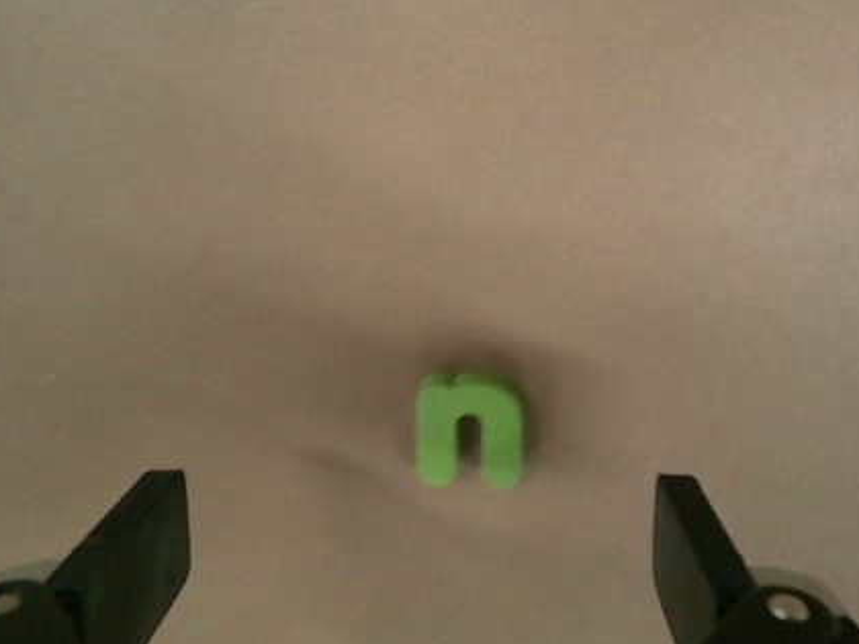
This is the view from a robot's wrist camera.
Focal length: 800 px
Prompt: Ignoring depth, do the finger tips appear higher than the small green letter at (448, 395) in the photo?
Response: No.

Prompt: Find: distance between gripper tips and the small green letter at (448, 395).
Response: 0.026 metres.

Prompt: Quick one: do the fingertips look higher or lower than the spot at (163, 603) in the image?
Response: Higher.

